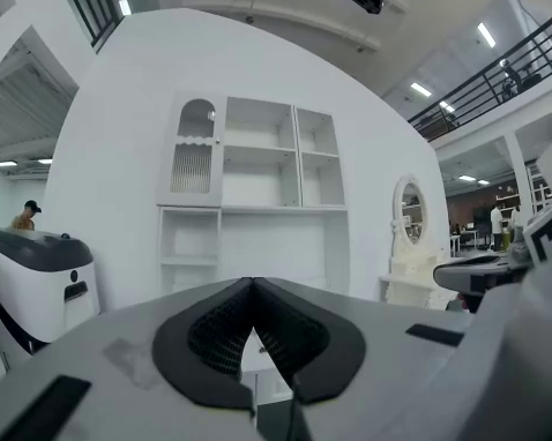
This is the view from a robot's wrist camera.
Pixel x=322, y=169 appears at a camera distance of 1137 mm.
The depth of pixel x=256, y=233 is 1045 mm.
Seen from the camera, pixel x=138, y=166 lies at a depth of 836 mm.
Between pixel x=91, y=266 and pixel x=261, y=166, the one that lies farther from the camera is pixel x=261, y=166.
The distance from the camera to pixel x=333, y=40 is 3100 mm.
